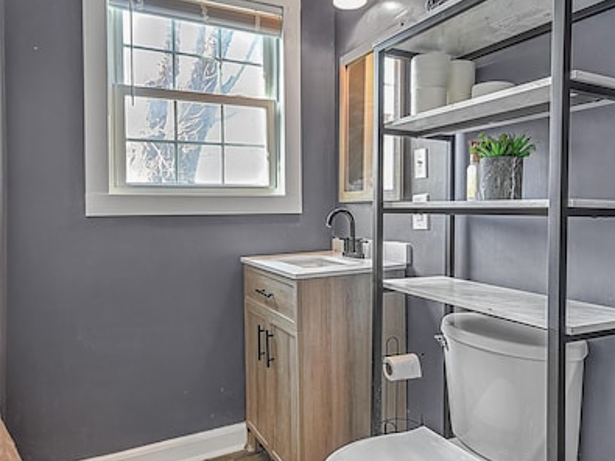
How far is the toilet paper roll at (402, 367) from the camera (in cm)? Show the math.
Endpoints: (383, 367), (421, 368)
True size ≈ 13.1 cm
Size in pixels = √((421 - 383)² + (368 - 367)²) = 38 px
Focal length ≈ 510 px
Distance from the camera = focal length · true size / size in pixels = 510 · 13.1 / 38 = 175.8 cm
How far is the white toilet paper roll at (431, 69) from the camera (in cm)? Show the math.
Endpoints: (410, 69), (450, 69)
True size ≈ 13.1 cm
Size in pixels = 450 - 410 = 40 px
Distance from the camera = focal length · true size / size in pixels = 510 · 13.1 / 40 = 167.0 cm
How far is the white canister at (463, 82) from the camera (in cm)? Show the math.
Endpoints: (463, 59), (459, 102)
True size ≈ 14.2 cm
Size in pixels = √((463 - 459)² + (102 - 59)²) = 43 px
Distance from the camera = focal length · true size / size in pixels = 510 · 14.2 / 43 = 168.4 cm
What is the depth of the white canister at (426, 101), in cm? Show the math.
Endpoints: (410, 101), (446, 101)
True size ≈ 11.8 cm
Size in pixels = 446 - 410 = 36 px
Distance from the camera = focal length · true size / size in pixels = 510 · 11.8 / 36 = 167.2 cm
